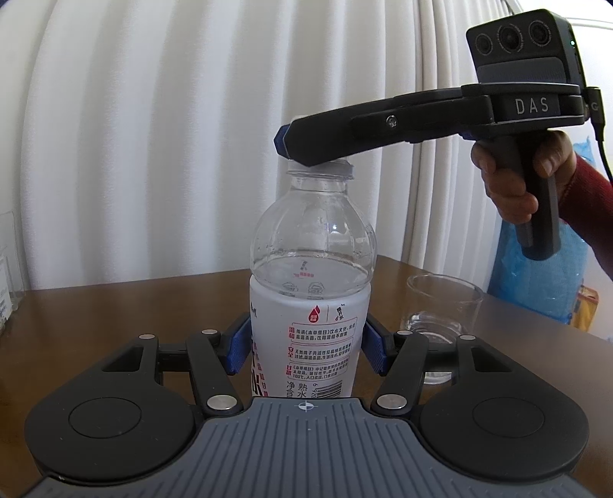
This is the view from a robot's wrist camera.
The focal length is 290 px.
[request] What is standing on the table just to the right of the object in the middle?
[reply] a clear drinking glass
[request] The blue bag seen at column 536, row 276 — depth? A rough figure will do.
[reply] 104 cm
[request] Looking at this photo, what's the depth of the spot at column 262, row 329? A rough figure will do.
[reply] 12 cm
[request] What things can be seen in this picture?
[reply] a bottle, a glass, a table, a white curtain, a blue bag, gripper jaws, and a hand holding a black device marked DAS
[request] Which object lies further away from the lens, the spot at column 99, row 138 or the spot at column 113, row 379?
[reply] the spot at column 99, row 138
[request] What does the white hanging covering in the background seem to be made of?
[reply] fabric
